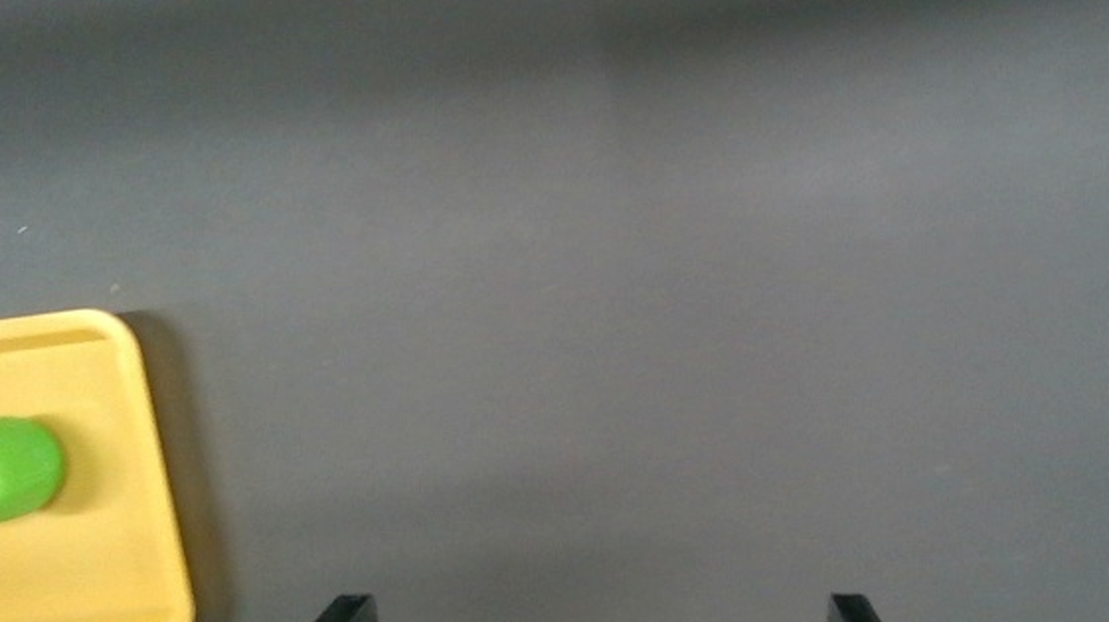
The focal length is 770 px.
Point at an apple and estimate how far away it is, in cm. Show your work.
Location: (28, 466)
Opposite edges: (33, 419), (33, 512)
Span in the image = 512 − 419 = 93 px
True span ≈ 7.0 cm
Distance = focal length × true span ÷ span in the image = 770 × 7.0 ÷ 93 = 58.0 cm
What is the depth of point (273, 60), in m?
0.544
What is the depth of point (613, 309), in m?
0.547
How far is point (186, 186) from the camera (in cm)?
55.9
